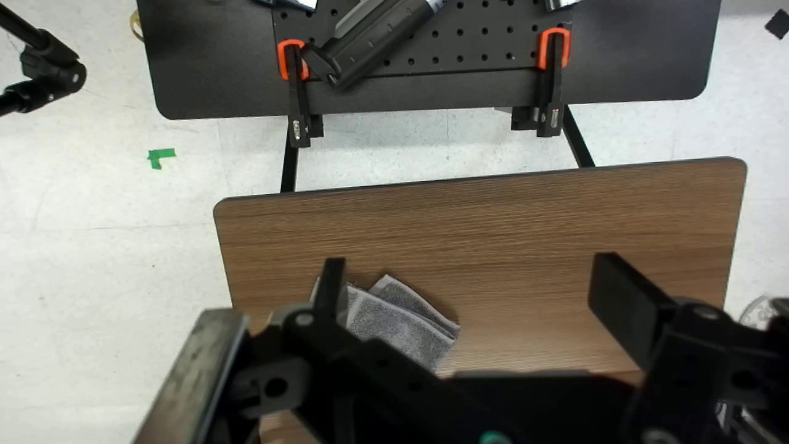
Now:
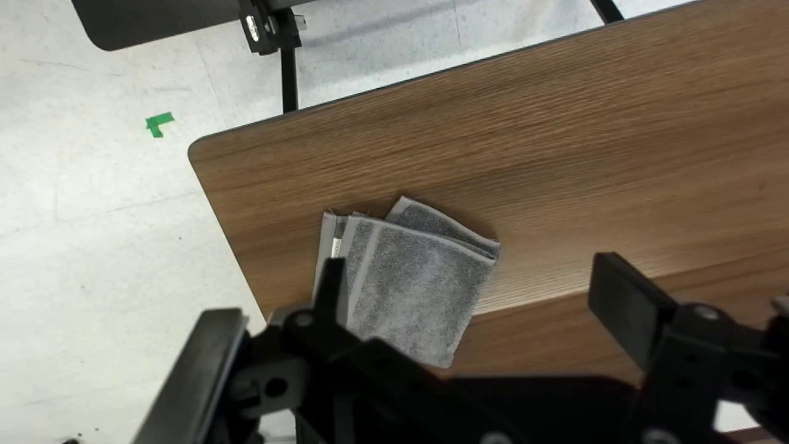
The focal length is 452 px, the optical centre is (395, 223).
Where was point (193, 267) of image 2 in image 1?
[159, 295]
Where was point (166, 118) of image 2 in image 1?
[169, 153]
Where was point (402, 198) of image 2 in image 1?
[385, 276]
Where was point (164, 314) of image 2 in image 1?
[118, 338]
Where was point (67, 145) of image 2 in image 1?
[65, 161]
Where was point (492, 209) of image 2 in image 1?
[458, 296]
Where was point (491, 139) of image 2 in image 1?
[465, 240]
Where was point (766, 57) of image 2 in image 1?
[678, 215]
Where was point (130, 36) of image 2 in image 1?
[190, 112]
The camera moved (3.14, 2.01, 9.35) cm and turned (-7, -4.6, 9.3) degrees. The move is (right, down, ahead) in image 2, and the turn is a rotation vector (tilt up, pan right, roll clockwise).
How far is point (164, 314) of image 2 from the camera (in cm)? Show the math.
In image 1: (118, 338)
Lens distortion: small
Corrected for the turn = (118, 338) rotated by (7, 4.6, -9.3) degrees = (188, 314)
Shift in x = 188 - 164 = 24 px
Pixels from centre = 188 - 395 = -207 px
Depth = (focal length * move right - pixels from centre * move ahead) / shift = (452 * 3.14 - (-207) * 9.35) / 24 = (1419.28 - (-1935.45)) / 24 = 3354.73 / 24 = 139.8 cm
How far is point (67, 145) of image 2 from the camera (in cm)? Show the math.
In image 1: (65, 161)
Lens distortion: small
Corrected for the turn = (65, 161) rotated by (7, 4.6, -9.3) degrees = (103, 159)
Shift in x = 103 - 67 = 36 px
Pixels from centre = 103 - 395 = -292 px
Depth = (focal length * move right - pixels from centre * move ahead) / shift = (452 * 3.14 - (-292) * 9.35) / 36 = (1419.28 - (-2730.2)) / 36 = 4149.48 / 36 = 115.3 cm
